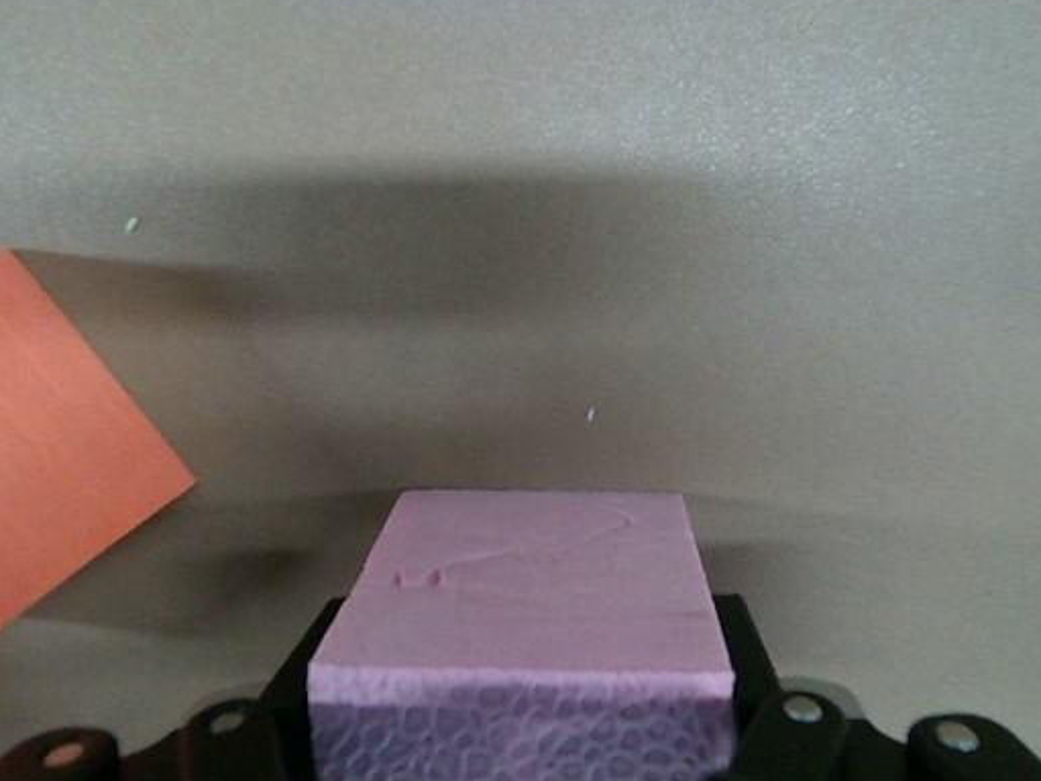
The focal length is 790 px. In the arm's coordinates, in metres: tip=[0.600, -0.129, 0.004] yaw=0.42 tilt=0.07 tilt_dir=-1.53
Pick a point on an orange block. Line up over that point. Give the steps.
Orange block: pixel (51, 463)
Spot straight below the gripper: (541, 596)
Offset right in the picture ≈ -0.086 m
Offset up in the picture ≈ 0.041 m
Picture right, in the arm's axes = (cos(yaw), sin(yaw)) = (cos(0.42), sin(0.42)) = (0.913, 0.408)
Picture up, in the arm's axes = (-sin(yaw), cos(yaw)) = (-0.408, 0.913)
Move = offset right × picture right + offset up × picture up = -0.086 × (0.913, 0.408) + 0.041 × (-0.408, 0.913) = (-0.095, 0.002) m
Target = tip + move = (0.600, -0.129) + (-0.095, 0.002) = (0.505, -0.127) m
Distance to move = √((-0.095)² + 0.002²) = 0.095 m
Lined up already (within 0.02 m)? 0.095 ≥ 0.02, so no
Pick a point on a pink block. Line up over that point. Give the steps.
Pink block: pixel (518, 663)
Spot straight below the gripper: (541, 596)
Offset right in the picture ≈ 0.003 m
Offset up in the picture ≈ 0.023 m (measured in the arm's xy plane; from this camera angle, the point appears below the landing spot)
Picture right, in the arm's axes = (cos(yaw), sin(yaw)) = (cos(0.42), sin(0.42)) = (0.913, 0.408)
Picture up, in the arm's axes = (-sin(yaw), cos(yaw)) = (-0.408, 0.913)
Move = offset right × picture right + offset up × picture up = 0.003 × (0.913, 0.408) + 0.023 × (-0.408, 0.913) = (-0.007, 0.022) m
Target = tip + move = (0.600, -0.129) + (-0.007, 0.022) = (0.593, -0.107) m
Distance to move = √((-0.007)² + 0.022²) = 0.023 m
Lined up already (within 0.02 m)? 0.023 ≥ 0.02, so no
